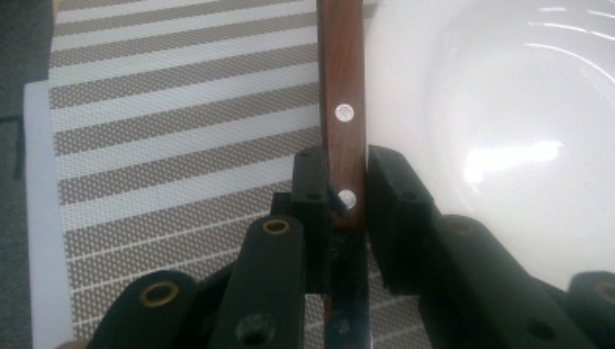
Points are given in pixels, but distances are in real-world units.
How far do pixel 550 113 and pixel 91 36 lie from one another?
236 mm

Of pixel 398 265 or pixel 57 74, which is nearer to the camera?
pixel 398 265

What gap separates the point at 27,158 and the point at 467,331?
7.21 inches

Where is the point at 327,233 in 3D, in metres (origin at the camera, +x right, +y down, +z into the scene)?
(0.005, 0.014, 0.082)

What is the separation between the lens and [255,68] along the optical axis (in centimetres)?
17.1

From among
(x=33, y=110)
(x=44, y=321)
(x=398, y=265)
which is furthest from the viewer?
(x=33, y=110)

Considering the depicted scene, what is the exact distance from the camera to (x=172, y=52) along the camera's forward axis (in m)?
0.171

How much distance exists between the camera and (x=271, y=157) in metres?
0.160

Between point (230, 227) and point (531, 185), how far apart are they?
5.57 inches

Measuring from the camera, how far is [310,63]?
174 millimetres

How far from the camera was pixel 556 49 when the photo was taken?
169 millimetres

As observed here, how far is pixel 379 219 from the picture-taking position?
0.297ft

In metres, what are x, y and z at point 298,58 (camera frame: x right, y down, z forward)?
(-0.005, -0.060, 0.174)

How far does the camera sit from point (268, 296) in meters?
0.055

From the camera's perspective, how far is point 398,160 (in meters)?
0.097

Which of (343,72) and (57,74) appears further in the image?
(57,74)

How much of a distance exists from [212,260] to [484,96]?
0.492ft

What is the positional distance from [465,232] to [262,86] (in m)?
0.125

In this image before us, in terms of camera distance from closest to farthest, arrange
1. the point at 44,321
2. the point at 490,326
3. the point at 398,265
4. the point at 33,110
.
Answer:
the point at 490,326 < the point at 398,265 < the point at 44,321 < the point at 33,110

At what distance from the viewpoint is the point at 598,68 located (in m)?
0.171

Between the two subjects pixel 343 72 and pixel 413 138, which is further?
pixel 413 138

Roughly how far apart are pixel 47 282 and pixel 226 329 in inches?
5.27

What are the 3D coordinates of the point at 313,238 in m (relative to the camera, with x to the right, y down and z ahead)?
(0.002, 0.015, 0.080)
